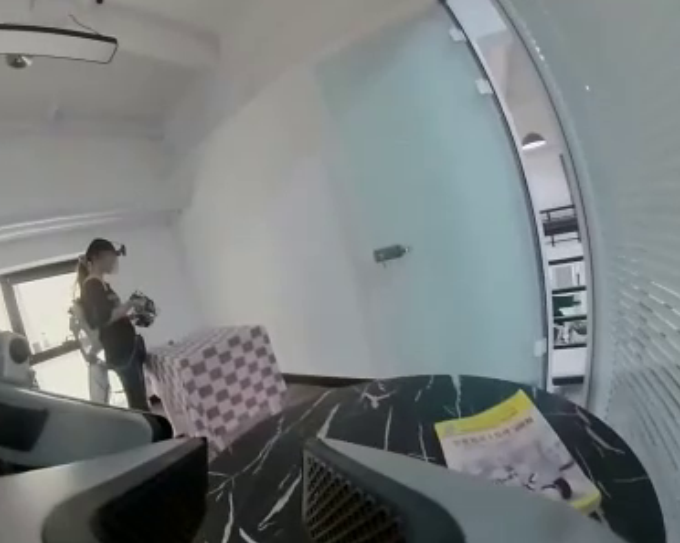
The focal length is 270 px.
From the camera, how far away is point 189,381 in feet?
4.006

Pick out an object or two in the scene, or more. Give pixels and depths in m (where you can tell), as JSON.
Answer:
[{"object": "person", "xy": [114, 317], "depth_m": 1.329}, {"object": "checkered-cloth table", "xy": [216, 362], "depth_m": 1.383}, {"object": "yellow-green book", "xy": [512, 447]}]

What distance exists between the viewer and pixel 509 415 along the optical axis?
0.459m

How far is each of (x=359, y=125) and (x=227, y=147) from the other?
1.311 metres

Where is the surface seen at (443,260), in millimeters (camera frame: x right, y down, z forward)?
(604, -69, 1643)

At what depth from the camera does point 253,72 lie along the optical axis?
206.4 cm

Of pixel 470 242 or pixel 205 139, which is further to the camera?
pixel 205 139

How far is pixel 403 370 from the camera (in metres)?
1.854

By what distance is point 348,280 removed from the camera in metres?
1.959

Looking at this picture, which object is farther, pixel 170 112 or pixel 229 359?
pixel 170 112

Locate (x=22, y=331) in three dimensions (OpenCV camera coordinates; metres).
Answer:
(-2.951, 0.503, 1.453)

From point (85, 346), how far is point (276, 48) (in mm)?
2700

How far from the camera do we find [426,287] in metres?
1.706

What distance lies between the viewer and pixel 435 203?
1613 mm

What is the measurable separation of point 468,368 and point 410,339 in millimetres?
407

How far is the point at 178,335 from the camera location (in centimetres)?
271.4

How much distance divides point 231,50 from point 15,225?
2.477 metres

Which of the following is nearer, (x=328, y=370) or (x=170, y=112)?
(x=328, y=370)
